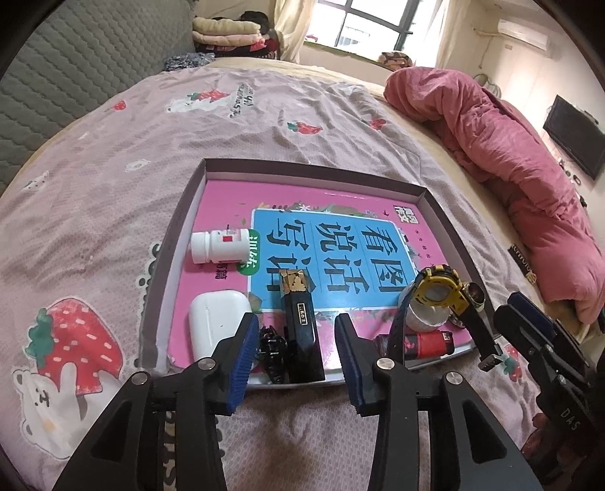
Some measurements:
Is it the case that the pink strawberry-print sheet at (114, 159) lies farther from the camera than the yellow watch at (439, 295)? Yep
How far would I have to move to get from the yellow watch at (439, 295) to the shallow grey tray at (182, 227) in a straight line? ~234 mm
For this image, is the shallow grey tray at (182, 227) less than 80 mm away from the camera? Nope
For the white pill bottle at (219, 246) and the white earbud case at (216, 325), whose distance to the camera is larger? The white pill bottle
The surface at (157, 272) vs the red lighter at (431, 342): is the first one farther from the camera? Nope
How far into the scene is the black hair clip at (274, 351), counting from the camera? ~135 mm
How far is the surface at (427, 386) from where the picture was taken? ~63 mm
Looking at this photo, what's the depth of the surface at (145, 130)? ~304 mm
